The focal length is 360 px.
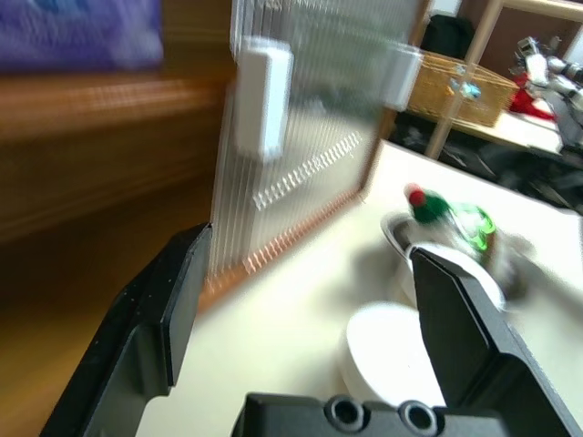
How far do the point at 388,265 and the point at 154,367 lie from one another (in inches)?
12.60

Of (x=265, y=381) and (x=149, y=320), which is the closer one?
(x=149, y=320)

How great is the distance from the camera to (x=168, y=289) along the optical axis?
7.6cm

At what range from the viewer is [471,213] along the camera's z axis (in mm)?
318

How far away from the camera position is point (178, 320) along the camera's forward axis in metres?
0.08

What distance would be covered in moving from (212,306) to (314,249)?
0.417 feet

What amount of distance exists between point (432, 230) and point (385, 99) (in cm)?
16.4

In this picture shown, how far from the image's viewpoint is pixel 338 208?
16.43 inches

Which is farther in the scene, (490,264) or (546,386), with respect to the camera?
(490,264)

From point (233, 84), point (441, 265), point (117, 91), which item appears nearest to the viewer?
point (441, 265)

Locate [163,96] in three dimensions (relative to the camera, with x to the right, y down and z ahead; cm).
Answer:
(-5.6, -5.4, 15.7)

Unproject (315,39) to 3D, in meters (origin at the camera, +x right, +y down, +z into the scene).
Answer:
(0.015, -0.114, 0.228)

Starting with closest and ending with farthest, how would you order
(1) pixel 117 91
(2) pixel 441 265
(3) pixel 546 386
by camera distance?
(3) pixel 546 386, (2) pixel 441 265, (1) pixel 117 91

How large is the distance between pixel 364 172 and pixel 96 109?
35.3 centimetres

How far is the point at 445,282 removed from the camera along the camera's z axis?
0.301 feet

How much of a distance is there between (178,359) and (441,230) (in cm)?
27.7

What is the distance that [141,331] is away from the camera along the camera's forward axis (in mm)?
68

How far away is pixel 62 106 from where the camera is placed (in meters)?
0.13

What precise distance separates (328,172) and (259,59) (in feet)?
0.63

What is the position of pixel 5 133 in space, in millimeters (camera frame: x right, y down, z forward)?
(-93, -28, 115)

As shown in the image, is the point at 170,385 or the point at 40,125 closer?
the point at 170,385

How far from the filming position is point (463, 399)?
3.13 inches

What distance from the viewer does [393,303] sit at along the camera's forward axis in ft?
1.05
